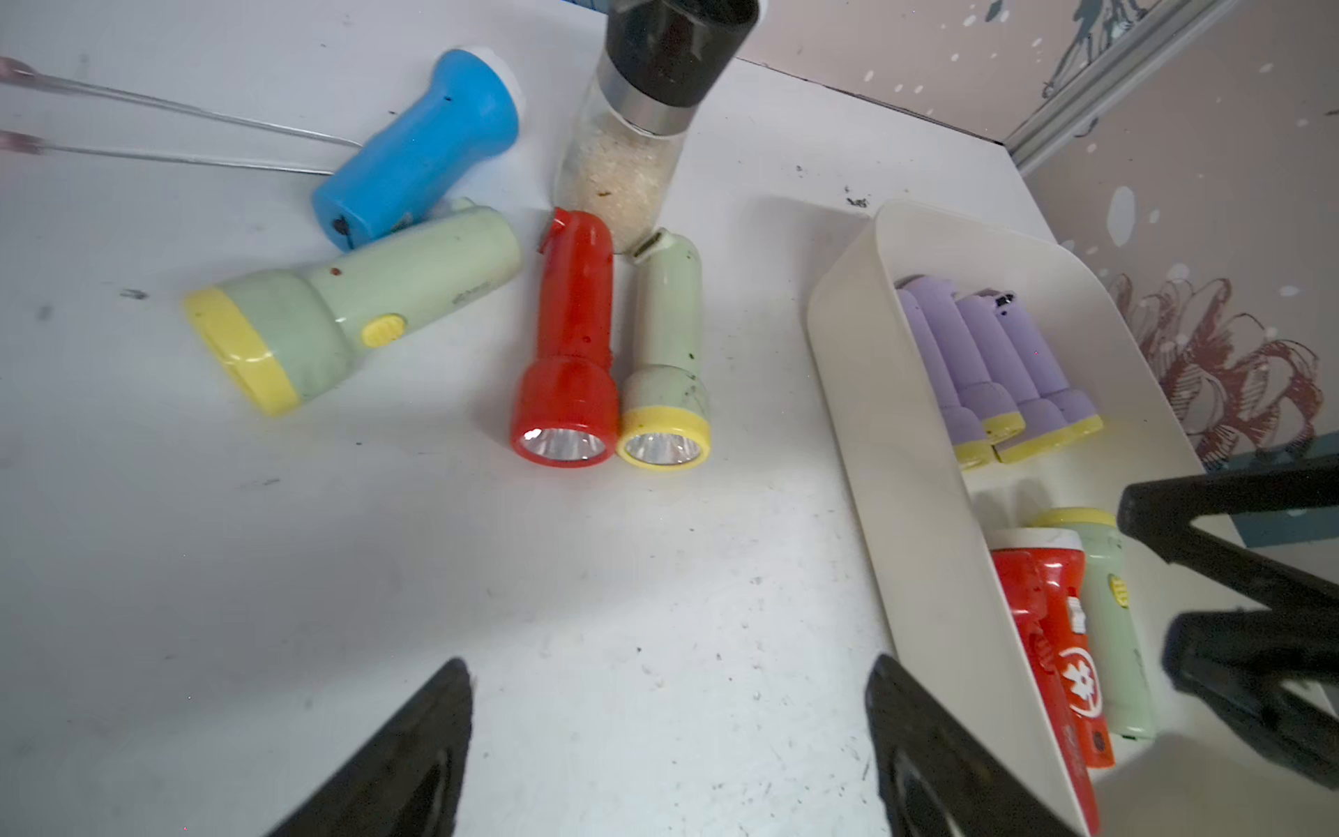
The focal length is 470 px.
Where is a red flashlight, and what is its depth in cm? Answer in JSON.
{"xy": [565, 420], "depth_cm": 18.7}
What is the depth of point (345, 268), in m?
0.178
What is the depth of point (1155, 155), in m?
0.538
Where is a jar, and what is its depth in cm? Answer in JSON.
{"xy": [671, 42], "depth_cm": 18.1}
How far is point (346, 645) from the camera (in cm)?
16.7
